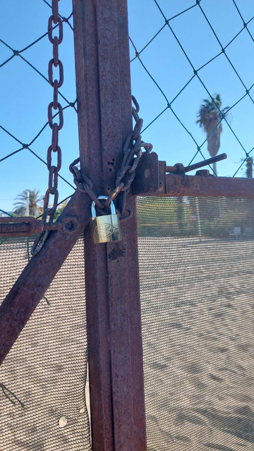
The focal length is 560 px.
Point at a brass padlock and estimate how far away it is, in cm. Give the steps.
Position in the image: (105, 225)
Endpoints: (100, 196), (108, 242)
Size in pixels = √((108 − 100)² + (242 − 196)²) = 47 px
Real size ≈ 7.4 cm
Depth = focal length × real size ÷ size in pixels = 560 × 7.4 ÷ 47 = 88.2 cm
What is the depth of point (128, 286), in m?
0.967
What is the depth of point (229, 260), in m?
1.205
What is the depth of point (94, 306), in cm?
93.8
